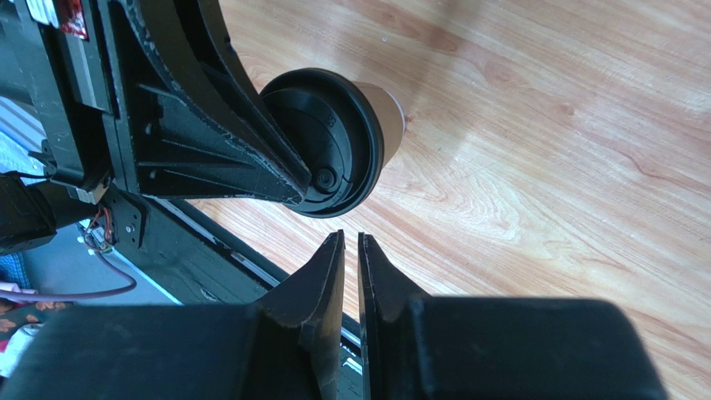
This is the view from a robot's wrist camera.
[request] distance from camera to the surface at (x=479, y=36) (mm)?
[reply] 235
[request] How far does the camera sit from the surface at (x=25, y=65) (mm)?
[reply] 112
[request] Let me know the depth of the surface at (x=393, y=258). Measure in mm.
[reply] 322
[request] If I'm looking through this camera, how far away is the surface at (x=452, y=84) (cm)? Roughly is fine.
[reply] 25
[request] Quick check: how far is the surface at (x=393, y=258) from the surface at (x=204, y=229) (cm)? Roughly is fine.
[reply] 24
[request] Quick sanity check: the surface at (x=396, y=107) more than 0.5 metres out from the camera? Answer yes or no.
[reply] No.
